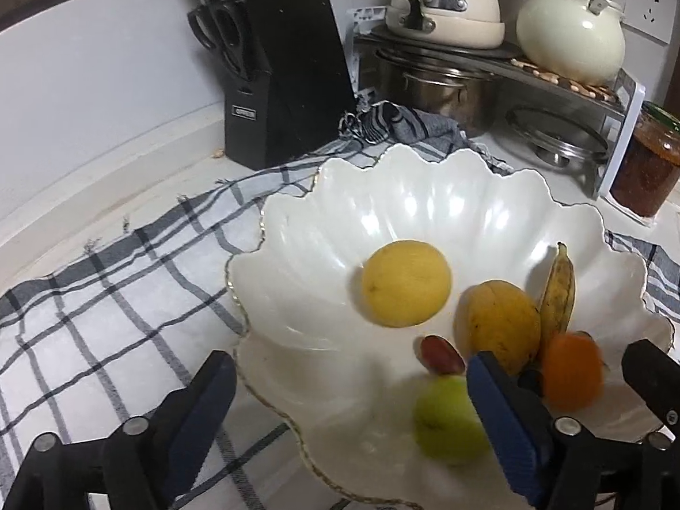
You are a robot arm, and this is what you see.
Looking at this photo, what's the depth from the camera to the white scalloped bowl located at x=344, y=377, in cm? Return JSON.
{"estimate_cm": 20.8}
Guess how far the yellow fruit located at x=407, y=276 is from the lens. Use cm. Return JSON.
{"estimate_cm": 20.7}
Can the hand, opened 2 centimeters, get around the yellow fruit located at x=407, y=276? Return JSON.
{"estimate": false}
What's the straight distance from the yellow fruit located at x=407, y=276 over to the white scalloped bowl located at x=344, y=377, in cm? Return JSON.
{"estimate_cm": 7.3}
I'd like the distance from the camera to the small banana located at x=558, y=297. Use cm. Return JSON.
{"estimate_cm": 21.9}
